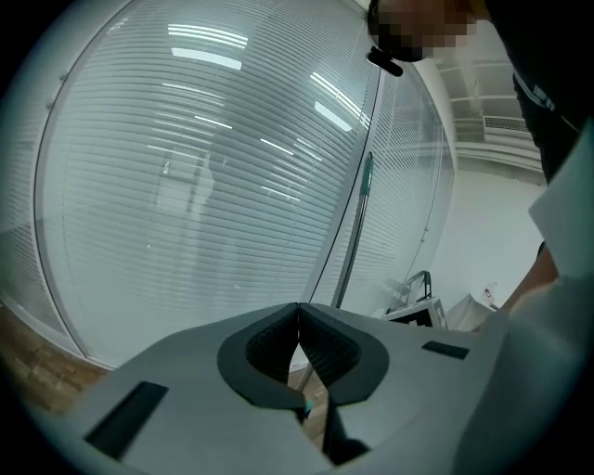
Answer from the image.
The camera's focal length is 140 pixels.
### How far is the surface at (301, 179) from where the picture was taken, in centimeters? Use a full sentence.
Along the camera's viewing axis, the surface at (301, 179) is 37.8 cm out.

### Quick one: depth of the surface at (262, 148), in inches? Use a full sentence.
From where the picture was taken, the surface at (262, 148) is about 12.2 in away.

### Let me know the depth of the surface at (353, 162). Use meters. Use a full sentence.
From the lens, the surface at (353, 162) is about 0.436 m away.

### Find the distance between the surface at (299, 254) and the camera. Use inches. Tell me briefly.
The depth of the surface at (299, 254) is 18.0 in.

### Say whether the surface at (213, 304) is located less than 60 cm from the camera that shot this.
yes

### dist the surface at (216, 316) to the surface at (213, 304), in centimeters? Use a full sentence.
The segment joining the surface at (216, 316) and the surface at (213, 304) has a length of 5.6 cm.

